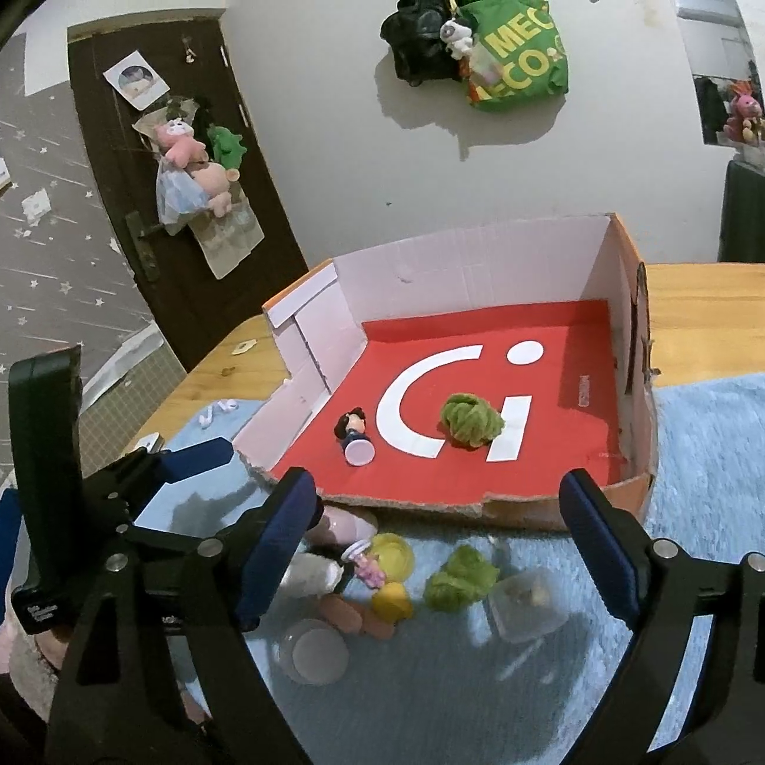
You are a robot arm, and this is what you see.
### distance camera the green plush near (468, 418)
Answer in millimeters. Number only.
230

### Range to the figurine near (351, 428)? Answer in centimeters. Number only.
26.1

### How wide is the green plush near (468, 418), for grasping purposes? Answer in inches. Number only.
1.6

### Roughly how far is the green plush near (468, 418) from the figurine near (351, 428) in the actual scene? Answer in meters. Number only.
0.090

